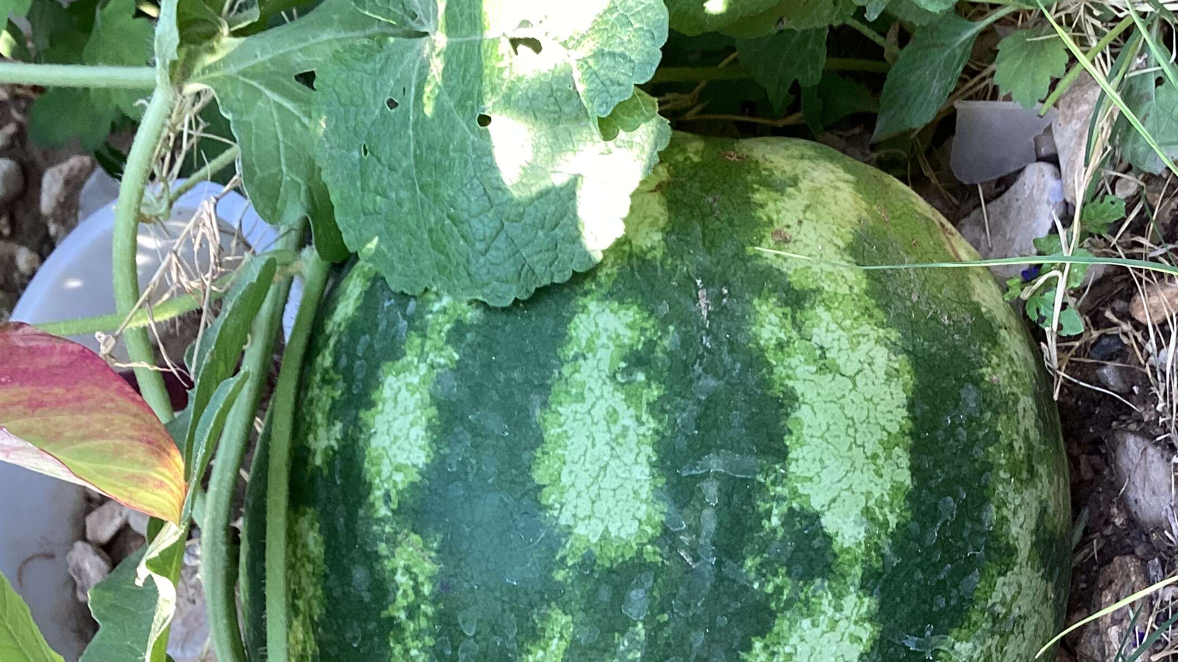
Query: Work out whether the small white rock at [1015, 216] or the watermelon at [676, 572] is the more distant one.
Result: The small white rock.
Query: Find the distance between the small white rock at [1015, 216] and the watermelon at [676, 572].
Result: Approximately 21.9 cm.
